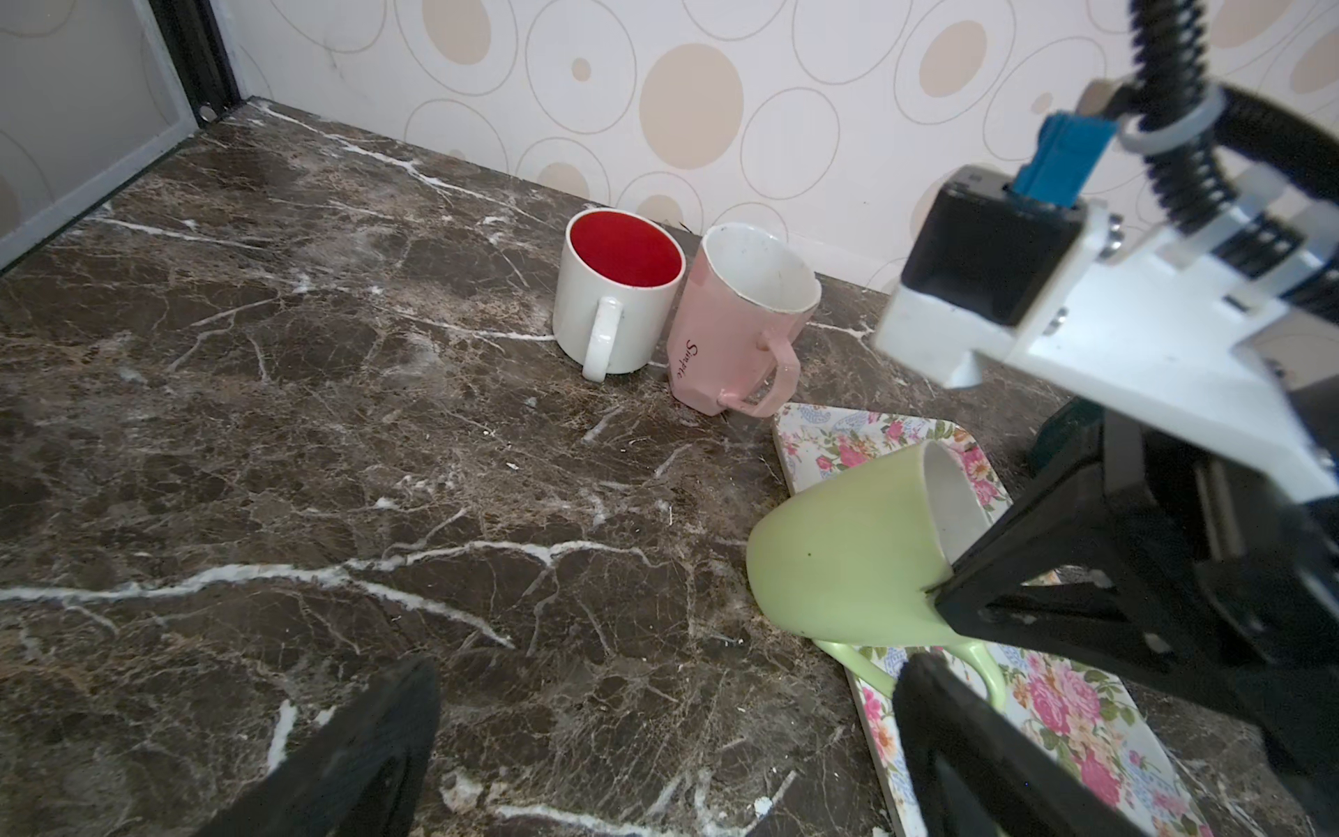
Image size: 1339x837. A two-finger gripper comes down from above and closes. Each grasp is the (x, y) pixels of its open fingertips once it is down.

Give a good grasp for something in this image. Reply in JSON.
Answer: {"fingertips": [[679, 277], [800, 347]]}

